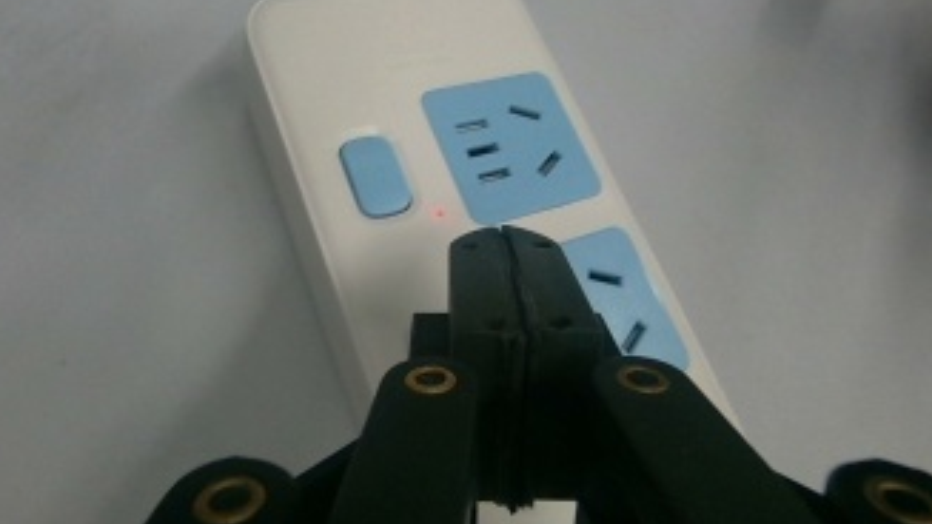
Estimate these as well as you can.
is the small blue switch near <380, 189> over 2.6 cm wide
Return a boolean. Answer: false
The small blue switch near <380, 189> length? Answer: ~1.8 cm
